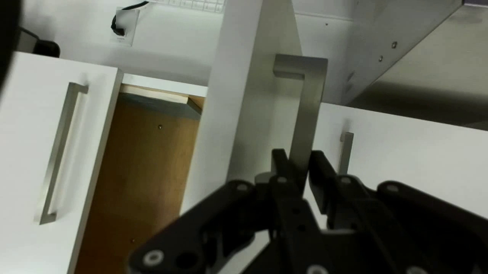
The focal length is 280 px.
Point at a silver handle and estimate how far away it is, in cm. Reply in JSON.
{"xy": [44, 217], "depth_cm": 47.5}
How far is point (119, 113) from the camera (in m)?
0.539
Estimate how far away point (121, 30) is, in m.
0.849
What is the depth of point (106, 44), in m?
0.865
